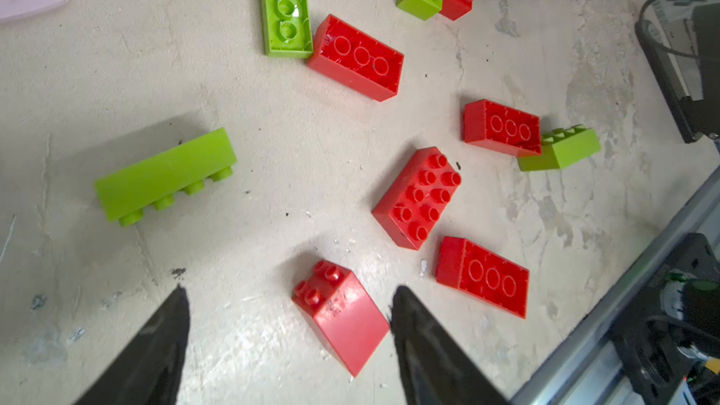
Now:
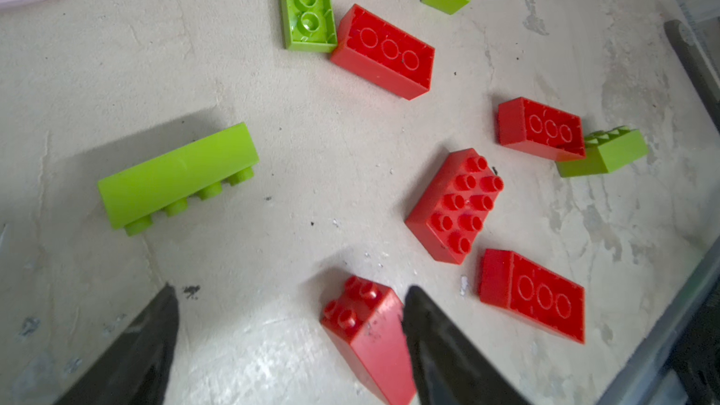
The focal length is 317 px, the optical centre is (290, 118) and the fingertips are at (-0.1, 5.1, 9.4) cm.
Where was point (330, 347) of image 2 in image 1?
[300, 320]
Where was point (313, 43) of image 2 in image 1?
[291, 51]
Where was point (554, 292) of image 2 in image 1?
[501, 274]
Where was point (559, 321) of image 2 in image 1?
[504, 299]
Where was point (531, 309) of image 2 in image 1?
[481, 289]
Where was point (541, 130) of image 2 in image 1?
[502, 129]
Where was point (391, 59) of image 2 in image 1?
[363, 65]
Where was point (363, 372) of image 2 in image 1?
[326, 342]
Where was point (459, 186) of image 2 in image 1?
[421, 181]
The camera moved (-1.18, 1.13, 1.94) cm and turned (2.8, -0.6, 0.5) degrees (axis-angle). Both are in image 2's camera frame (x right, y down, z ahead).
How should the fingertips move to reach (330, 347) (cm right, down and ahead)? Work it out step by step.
Match in image 1: (300, 320)
Lens distortion: small
Corrected for the turn = (300, 320) rotated by (-2.8, 0.6, -0.5) degrees = (306, 342)
Disparity in x = 306 - 330 = -24 px
Pixels from centre = 306 - 290 = 16 px
Depth = (focal length × move right - pixels from centre × move ahead) / disparity = (317 × (-1.18) - 16 × 1.94) / (-24) = (-374.06 - 31.04) / (-24) = -405.1 / (-24) = 16.9 cm
Right of the camera ≈ 2.2 cm
Down from the camera ≈ 11.5 cm
Offset = (right, down, depth) - fingertips = (2.2, 11.5, 16.9) - (-0.1, 5.1, 9.4) = (2.3, 6.4, 7.5) cm
Between the fingers? no
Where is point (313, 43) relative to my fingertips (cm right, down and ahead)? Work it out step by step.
Match in image 1: (291, 51)
Lens distortion: small
Corrected for the turn = (291, 51) rotated by (-2.8, 0.6, -0.5) degrees = (294, 67)
Disparity in y = 67 - 43 = 24 px
Pixels from centre = 67 - 118 = -51 px
Depth = (focal length × move down - pixels from centre × move ahead) / disparity = (317 × 1.13 - (-51) × 1.94) / 24 = (358.21 - (-98.94)) / 24 = 457.15 / 24 = 19.0 cm
Right of the camera ≈ 1.4 cm
Down from the camera ≈ -4.2 cm
Offset = (right, down, depth) - fingertips = (1.4, -4.2, 19.0) - (-0.1, 5.1, 9.4) = (1.5, -9.3, 9.6) cm
Between the fingers? no
